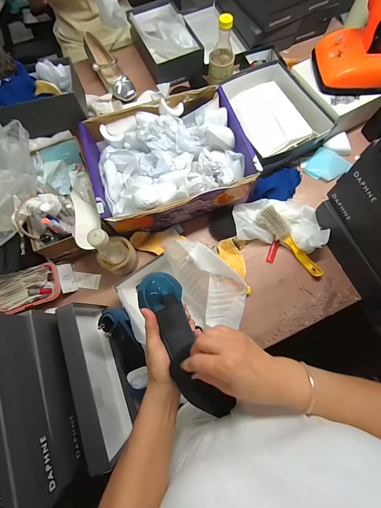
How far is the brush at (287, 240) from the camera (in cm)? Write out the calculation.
Edges: (265, 207), (318, 278)
Physical size parallel to the image plane ≈ 23.9 cm
Apparent size = sqrt((318 - 265)^2 + (278 - 207)^2) = 89 px
Focal length ≈ 240 px
Depth = focal length * physical size / apparent size = 240 * 23.9 / 89 = 64.4 cm
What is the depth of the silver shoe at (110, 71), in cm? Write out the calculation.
Edges: (84, 34), (131, 102)
Physical size parallel to the image plane ≈ 28.5 cm
Apparent size = sqrt((131 - 84)^2 + (102 - 34)^2) = 83 px
Depth = focal length * physical size / apparent size = 240 * 28.5 / 83 = 82.4 cm
